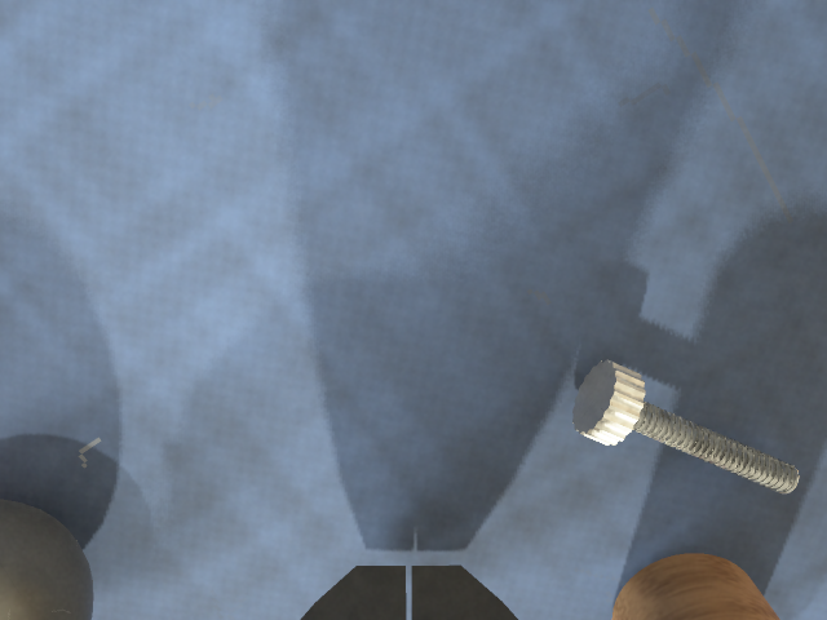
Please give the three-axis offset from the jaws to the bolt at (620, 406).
0.030 m right, 0.037 m up and 0.007 m back from the fingertips.
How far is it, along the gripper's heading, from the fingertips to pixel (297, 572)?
Something like 0.006 m.
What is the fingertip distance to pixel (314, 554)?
My estimate: 0.018 m.
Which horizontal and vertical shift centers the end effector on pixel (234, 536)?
Roughly 0.030 m left and 0.007 m up.
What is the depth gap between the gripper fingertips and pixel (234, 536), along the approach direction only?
About 0.005 m, forward only.
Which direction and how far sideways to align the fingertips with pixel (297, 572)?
Close to 0.020 m left.
